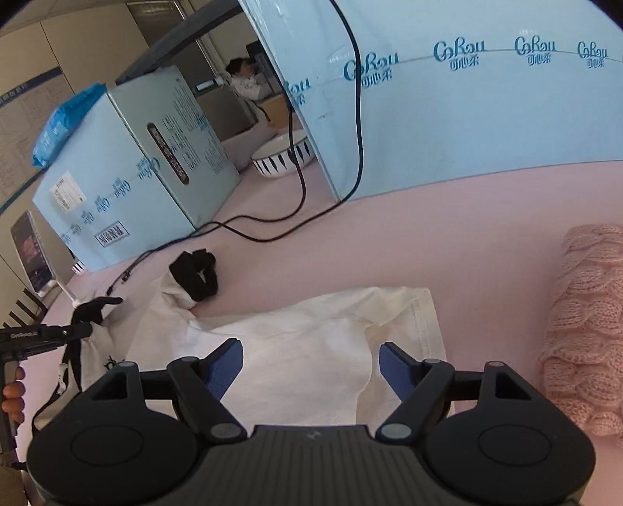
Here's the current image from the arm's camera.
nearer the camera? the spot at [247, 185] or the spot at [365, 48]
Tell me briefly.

I'd say the spot at [365, 48].

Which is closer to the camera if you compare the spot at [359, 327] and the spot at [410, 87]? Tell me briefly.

The spot at [359, 327] sits closer.

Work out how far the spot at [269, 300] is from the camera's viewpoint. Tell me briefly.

It's roughly 26.3 cm from the lens.

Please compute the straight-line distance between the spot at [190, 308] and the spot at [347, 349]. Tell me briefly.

~19.8 cm

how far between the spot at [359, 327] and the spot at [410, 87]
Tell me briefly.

Best guess: 22.0 cm.

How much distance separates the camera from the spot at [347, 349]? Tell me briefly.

Somewhere near 18.9 cm.

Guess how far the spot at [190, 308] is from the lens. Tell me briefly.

It's roughly 30.5 cm from the lens.

